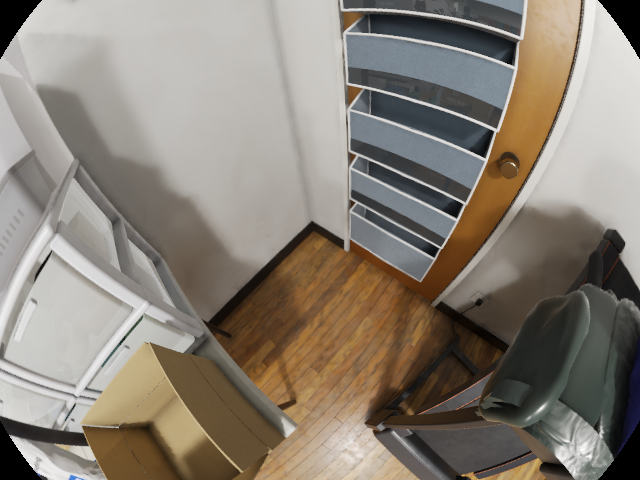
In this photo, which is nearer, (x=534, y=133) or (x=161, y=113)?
(x=534, y=133)

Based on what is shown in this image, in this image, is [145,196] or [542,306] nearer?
[542,306]

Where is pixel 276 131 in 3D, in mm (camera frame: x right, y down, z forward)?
(-192, -478, 884)

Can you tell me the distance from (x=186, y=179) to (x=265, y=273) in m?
0.816

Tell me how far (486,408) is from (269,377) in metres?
1.103

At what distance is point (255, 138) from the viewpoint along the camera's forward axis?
822 millimetres

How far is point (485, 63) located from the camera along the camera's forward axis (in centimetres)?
23.5

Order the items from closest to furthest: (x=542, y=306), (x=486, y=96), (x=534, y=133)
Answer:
1. (x=542, y=306)
2. (x=486, y=96)
3. (x=534, y=133)

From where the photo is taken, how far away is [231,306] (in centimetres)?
123.5

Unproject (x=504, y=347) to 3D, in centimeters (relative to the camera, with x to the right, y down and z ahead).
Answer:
(107.6, 62.7, 86.4)

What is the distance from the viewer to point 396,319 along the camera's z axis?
3.762ft

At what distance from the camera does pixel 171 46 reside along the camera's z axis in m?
0.363

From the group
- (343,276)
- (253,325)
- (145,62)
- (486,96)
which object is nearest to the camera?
(486,96)

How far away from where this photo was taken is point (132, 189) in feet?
1.711

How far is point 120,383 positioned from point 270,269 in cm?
114.8

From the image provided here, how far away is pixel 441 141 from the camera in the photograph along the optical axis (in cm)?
43.1

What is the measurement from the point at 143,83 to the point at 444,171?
34.45 inches

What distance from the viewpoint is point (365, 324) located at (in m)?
1.154

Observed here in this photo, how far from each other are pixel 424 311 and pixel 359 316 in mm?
389

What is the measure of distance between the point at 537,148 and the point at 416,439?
1.141 metres

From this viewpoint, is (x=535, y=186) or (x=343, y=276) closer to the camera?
(x=535, y=186)

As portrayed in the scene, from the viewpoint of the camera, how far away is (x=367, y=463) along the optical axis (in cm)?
68.9

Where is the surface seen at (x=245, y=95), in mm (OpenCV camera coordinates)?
(-277, -538, 670)
